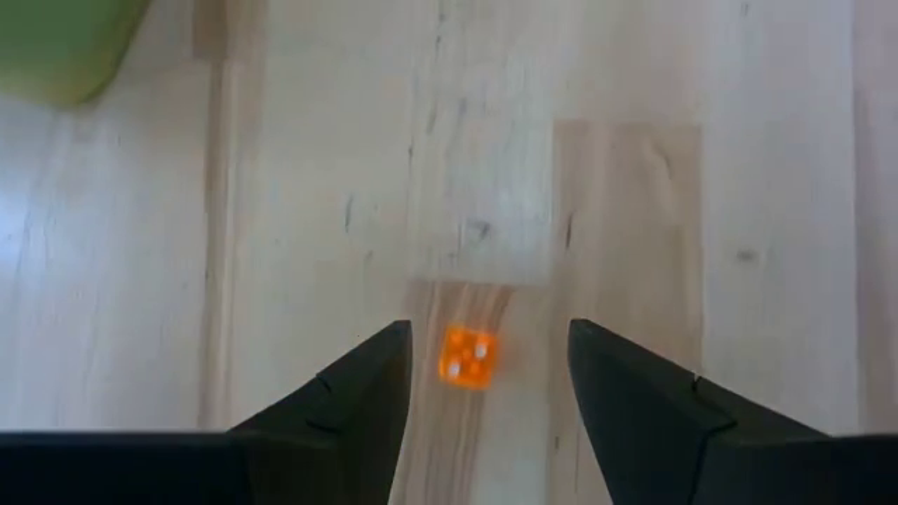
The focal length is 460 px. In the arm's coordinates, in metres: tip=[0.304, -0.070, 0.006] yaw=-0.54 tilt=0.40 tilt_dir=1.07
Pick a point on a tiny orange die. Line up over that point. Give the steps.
Tiny orange die: pixel (467, 357)
Spot straight below the gripper: (490, 327)
Offset right in the picture ≈ -0.006 m
Offset up in the picture ≈ -0.007 m
Picture right, in the arm's axes = (cos(yaw), sin(yaw)) = (cos(-0.54), sin(-0.54)) = (0.858, -0.514)
Picture up, in the arm's axes = (-sin(yaw), cos(yaw)) = (0.514, 0.858)
Move = offset right × picture right + offset up × picture up = -0.006 × (0.858, -0.514) + (-0.007) × (0.514, 0.858) = (-0.009, -0.003) m
Target = tip + move = (0.304, -0.070) + (-0.009, -0.003) = (0.295, -0.073) m
Distance to move = √((-0.009)² + (-0.003)²) = 0.009 m
Lined up before the move (within 0.02 m)? 0.009 < 0.02, so yes
